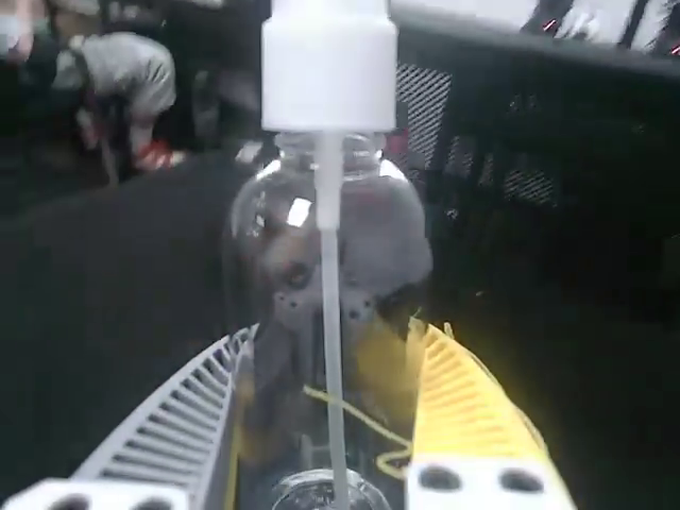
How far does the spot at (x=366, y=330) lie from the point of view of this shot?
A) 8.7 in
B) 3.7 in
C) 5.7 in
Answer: B
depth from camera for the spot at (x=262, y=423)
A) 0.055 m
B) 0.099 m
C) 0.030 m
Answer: B
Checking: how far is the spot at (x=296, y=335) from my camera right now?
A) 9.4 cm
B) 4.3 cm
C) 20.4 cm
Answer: A
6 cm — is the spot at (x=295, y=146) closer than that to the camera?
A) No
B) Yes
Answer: A
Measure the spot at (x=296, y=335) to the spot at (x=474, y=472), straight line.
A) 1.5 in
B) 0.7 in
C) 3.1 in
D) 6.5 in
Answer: A
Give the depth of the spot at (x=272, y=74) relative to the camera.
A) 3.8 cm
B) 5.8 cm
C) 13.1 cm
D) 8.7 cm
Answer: D
